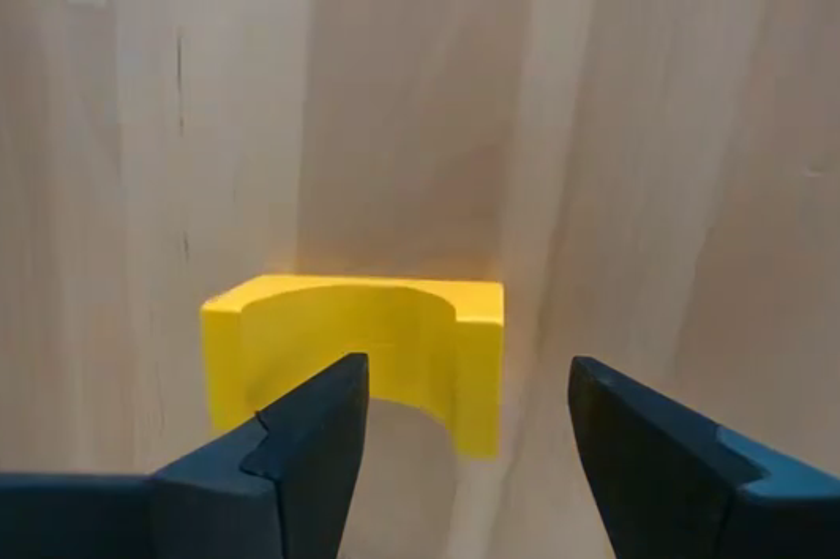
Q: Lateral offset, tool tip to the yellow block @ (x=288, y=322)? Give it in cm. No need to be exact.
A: 4 centimetres left.
